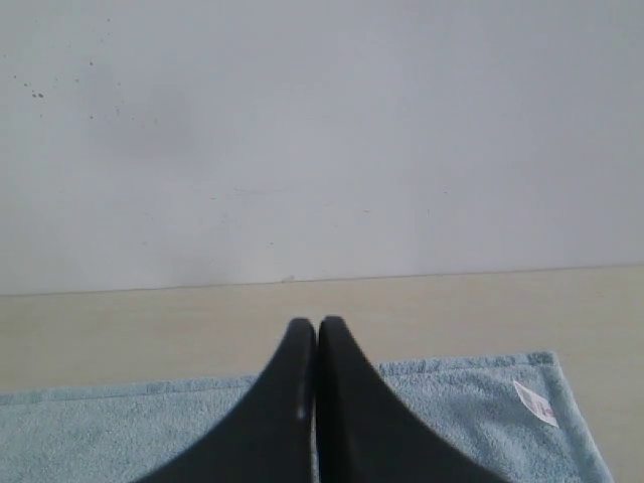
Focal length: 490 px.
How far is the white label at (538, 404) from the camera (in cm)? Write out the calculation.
Actual size: about 5.7 cm
Edge pixels: (513, 380), (558, 424)
Apparent size = sqrt((558 - 513)^2 + (424 - 380)^2) = 63 px
Distance from the camera = focal length * actual size / apparent size = 490 * 5.7 / 63 = 44.3 cm
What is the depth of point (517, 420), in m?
0.460
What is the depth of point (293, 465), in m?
0.062
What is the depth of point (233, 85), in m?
0.602
